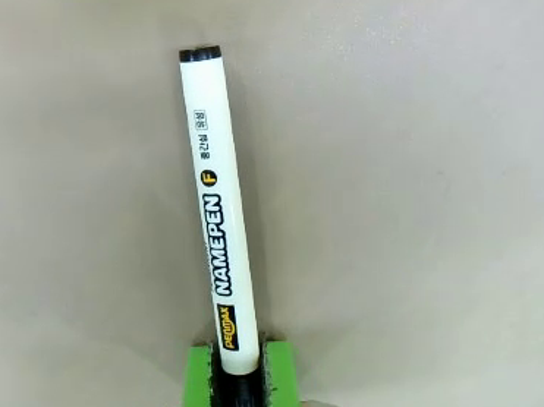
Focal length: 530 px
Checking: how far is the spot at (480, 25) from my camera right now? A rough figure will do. 13 cm
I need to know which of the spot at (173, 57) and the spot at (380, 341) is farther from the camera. The spot at (380, 341)
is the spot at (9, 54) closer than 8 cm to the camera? No
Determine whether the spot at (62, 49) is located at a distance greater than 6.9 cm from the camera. Yes
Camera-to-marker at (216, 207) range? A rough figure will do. 13 cm
